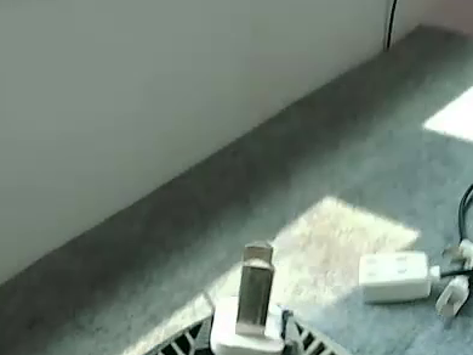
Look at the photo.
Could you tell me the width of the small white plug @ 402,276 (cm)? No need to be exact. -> 3 centimetres
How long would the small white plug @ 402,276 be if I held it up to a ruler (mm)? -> 55 millimetres
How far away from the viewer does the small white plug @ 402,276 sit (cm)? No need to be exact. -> 38 centimetres
